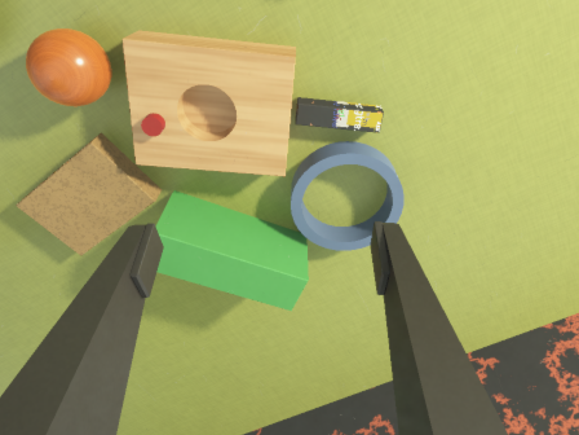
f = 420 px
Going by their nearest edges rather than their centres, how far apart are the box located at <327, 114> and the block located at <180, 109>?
5 millimeters
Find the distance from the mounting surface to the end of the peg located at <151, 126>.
8 millimeters
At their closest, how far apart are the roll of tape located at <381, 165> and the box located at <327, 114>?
16 millimeters
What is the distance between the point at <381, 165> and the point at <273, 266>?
118 millimeters
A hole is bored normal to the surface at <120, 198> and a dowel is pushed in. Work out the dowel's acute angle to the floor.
90°
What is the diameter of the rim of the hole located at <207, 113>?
42 millimeters
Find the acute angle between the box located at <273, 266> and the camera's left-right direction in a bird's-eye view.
22°
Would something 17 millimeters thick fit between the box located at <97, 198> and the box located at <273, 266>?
no
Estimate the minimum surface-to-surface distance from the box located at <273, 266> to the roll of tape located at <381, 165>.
9 millimeters
